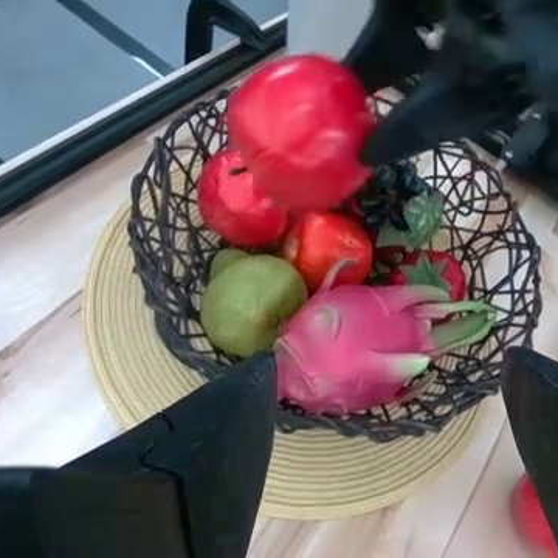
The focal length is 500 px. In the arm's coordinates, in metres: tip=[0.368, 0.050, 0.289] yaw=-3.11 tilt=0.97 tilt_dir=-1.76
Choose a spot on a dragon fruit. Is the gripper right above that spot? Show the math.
Dragon fruit: at (361, 341)
Spot straight below the gripper: (232, 539)
Error right in the picture ≈ 0.055 m
Error up in the picture ≈ 0.102 m
Picture right, in the arm's axes = (cos(yaw), sin(yaw)) = (cos(-3.11), sin(-3.11)) = (-1.000, -0.032)
Picture up, in the arm's axes = (-sin(yaw), cos(yaw)) = (0.032, -1.000)
Move = error right × picture right + error up × picture up = 0.055 × (-1.000, -0.032) + 0.102 × (0.032, -1.000) = (-0.052, -0.104) m
New position = tip + move = (0.368, 0.050) + (-0.052, -0.104) = (0.316, -0.054) m
Distance to move = √((-0.052)² + (-0.104)²) = 0.116 m
Lined up (within 0.02 m)? 0.116 ≥ 0.02, so no
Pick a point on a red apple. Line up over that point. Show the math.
Red apple: at (241, 214)
Spot straight below the gripper: (232, 539)
Error right in the picture ≈ -0.029 m
Error up in the picture ≈ 0.210 m
Picture right, in the arm's axes = (cos(yaw), sin(yaw)) = (cos(-3.11), sin(-3.11)) = (-1.000, -0.032)
Picture up, in the arm's axes = (-sin(yaw), cos(yaw)) = (0.032, -1.000)
Move = error right × picture right + error up × picture up = -0.029 × (-1.000, -0.032) + 0.210 × (0.032, -1.000) = (0.036, -0.209) m
New position = tip + move = (0.368, 0.050) + (0.036, -0.209) = (0.404, -0.159) m
Distance to move = √(0.036² + (-0.209)²) = 0.212 m
Lined up to begin with (within 0.02 m)? 0.212 ≥ 0.02, so no
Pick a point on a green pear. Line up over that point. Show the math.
Green pear: at (254, 295)
Spot straight below the gripper: (232, 539)
Error right in the picture ≈ -0.011 m (measured parallel to the ground, though from here the point appears right of the landing spot)
Error up in the picture ≈ 0.144 m
Picture right, in the arm's axes = (cos(yaw), sin(yaw)) = (cos(-3.11), sin(-3.11)) = (-1.000, -0.032)
Picture up, in the arm's axes = (-sin(yaw), cos(yaw)) = (0.032, -1.000)
Move = error right × picture right + error up × picture up = -0.011 × (-1.000, -0.032) + 0.144 × (0.032, -1.000) = (0.016, -0.144) m
New position = tip + move = (0.368, 0.050) + (0.016, -0.144) = (0.384, -0.094) m
Distance to move = √(0.016² + (-0.144)²) = 0.145 m
Lined up to begin with (within 0.02 m)? 0.145 ≥ 0.02, so no
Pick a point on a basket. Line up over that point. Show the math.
Basket: at (485, 237)
Spot straight below the gripper: (232, 539)
Error right in the picture ≈ 0.195 m
Error up in the picture ≈ 0.251 m
Picture right, in the arm's axes = (cos(yaw), sin(yaw)) = (cos(-3.11), sin(-3.11)) = (-1.000, -0.032)
Picture up, in the arm's axes = (-sin(yaw), cos(yaw)) = (0.032, -1.000)
Move = error right × picture right + error up × picture up = 0.195 × (-1.000, -0.032) + 0.251 × (0.032, -1.000) = (-0.187, -0.257) m
New position = tip + move = (0.368, 0.050) + (-0.187, -0.257) = (0.181, -0.207) m
Distance to move = √((-0.187)² + (-0.257)²) = 0.318 m
Lined up to begin with (within 0.02 m)? 0.318 ≥ 0.02, so no
